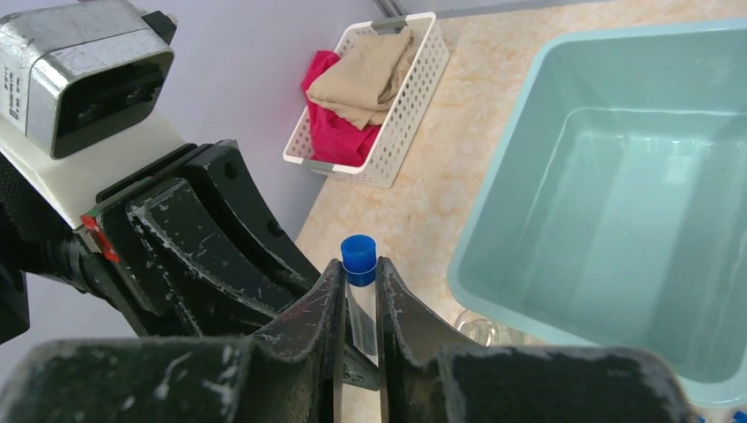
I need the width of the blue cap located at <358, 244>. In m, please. 0.012m
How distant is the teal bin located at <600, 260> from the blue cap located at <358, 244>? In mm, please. 376mm
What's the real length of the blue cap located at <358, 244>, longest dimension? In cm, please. 1.9cm
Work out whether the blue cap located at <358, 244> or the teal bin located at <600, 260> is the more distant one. the teal bin
